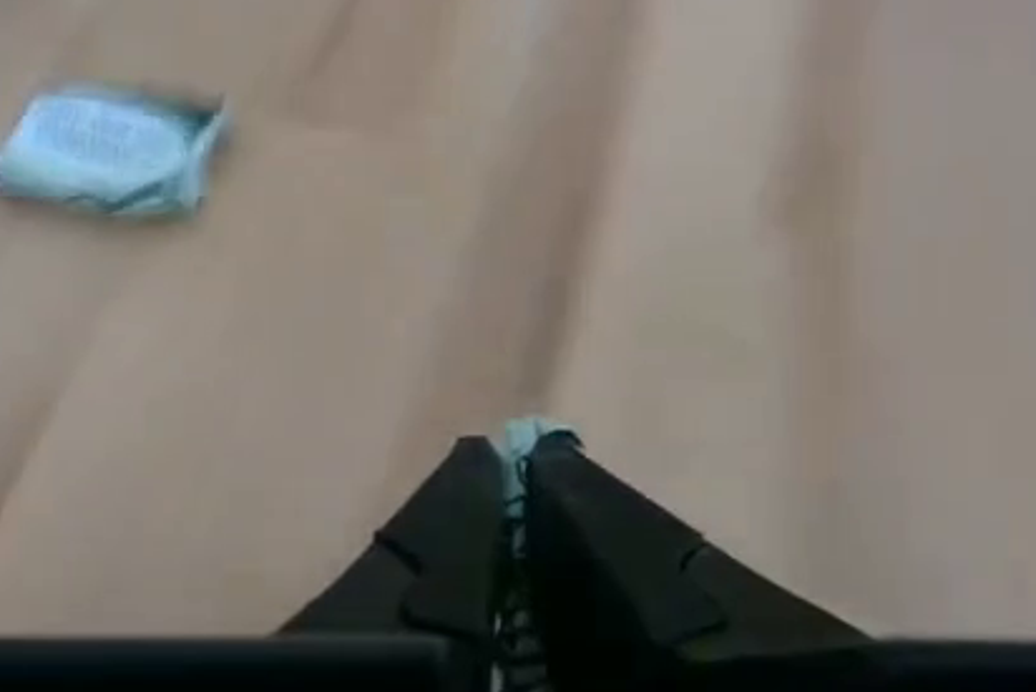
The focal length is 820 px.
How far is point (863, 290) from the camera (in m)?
0.162
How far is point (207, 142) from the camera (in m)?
0.181
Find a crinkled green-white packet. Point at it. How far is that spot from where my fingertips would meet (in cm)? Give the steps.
Where the fingertips would meet: pixel (507, 471), depth ~ 10.9 cm
Crinkled green-white packet: pixel (104, 152), depth ~ 17.9 cm
Forward = object depth - fingertip depth = 17.9 - 10.9 = 7.0 cm
Right of the fingertips ~ -8.2 cm
Down from the fingertips ~ -5.8 cm
Distance = sqrt(forward**2 + right**2 + down**2) = sqrt(7.0**2 + (-8.2)**2 + (-5.8)**2) = 12.2 cm
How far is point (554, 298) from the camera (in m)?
0.165
